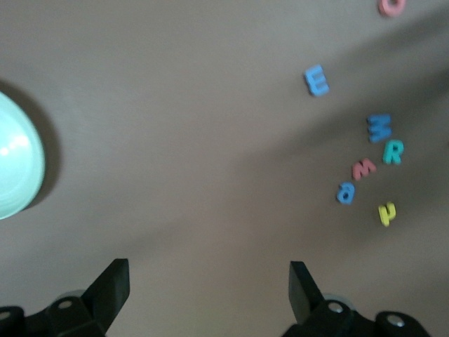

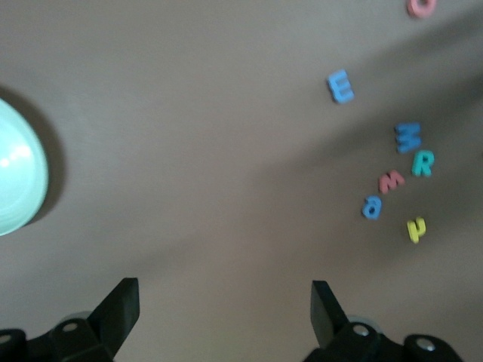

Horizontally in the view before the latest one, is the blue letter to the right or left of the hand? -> right
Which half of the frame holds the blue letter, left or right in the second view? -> right
